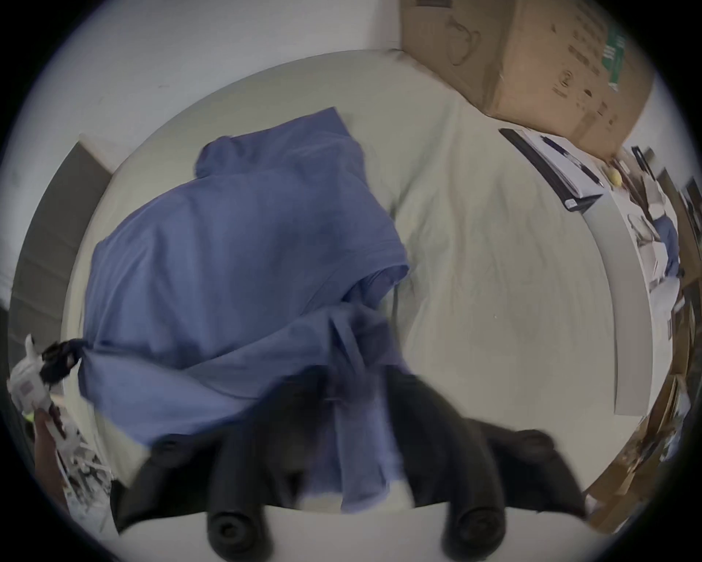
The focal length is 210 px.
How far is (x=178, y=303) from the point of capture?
14.7cm

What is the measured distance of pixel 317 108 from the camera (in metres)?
0.240

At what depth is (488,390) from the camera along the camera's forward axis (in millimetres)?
117

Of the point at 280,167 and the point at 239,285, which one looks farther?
the point at 280,167

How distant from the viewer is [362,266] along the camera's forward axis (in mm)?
139

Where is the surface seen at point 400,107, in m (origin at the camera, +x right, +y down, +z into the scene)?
(0.071, -0.250, 0.225)

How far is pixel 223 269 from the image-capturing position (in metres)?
0.153

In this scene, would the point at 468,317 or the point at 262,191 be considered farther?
the point at 262,191

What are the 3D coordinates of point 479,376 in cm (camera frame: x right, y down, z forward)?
(9.3, 6.9, 12.2)

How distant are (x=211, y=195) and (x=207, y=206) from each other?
0.015 meters

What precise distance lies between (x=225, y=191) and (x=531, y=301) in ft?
0.984

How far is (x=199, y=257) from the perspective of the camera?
154mm

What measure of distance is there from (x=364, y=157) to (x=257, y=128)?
193 mm

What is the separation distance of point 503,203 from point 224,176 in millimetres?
292

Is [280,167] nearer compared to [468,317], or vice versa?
[468,317]

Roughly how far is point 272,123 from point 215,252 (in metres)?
0.228

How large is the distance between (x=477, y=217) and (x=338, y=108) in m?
0.246

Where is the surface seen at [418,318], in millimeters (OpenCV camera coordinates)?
(48, 26, 139)

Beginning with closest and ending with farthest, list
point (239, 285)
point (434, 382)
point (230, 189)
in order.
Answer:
point (434, 382) < point (239, 285) < point (230, 189)

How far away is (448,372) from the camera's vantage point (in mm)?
125

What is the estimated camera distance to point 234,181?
0.175 m

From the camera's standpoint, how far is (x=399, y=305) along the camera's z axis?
143 mm

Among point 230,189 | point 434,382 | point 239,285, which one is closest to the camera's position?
point 434,382
